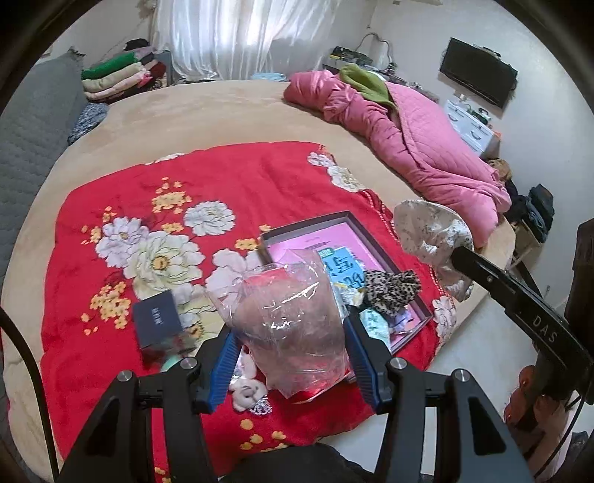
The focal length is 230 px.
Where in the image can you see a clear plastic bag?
(293, 327)

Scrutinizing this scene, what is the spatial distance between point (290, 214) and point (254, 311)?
43.9 centimetres

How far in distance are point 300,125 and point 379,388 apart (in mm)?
996

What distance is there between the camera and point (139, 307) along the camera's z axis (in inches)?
10.67

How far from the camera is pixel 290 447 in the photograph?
0.264m

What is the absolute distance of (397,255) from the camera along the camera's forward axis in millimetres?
485

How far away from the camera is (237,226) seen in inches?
18.21

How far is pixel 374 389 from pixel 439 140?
0.995 metres

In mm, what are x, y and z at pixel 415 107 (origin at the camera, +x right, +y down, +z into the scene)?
(569, -717, 783)

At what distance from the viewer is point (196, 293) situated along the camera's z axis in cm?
35.6

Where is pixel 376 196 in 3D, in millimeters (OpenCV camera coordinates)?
(222, -171, 577)

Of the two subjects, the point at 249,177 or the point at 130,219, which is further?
the point at 249,177

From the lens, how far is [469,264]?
13.2cm

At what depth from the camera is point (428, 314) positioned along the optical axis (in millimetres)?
384

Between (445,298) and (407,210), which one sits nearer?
(407,210)

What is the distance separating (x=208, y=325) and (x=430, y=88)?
281.3 centimetres

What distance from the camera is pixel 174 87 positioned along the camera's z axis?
3.537ft

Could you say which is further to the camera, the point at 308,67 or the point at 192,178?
the point at 308,67
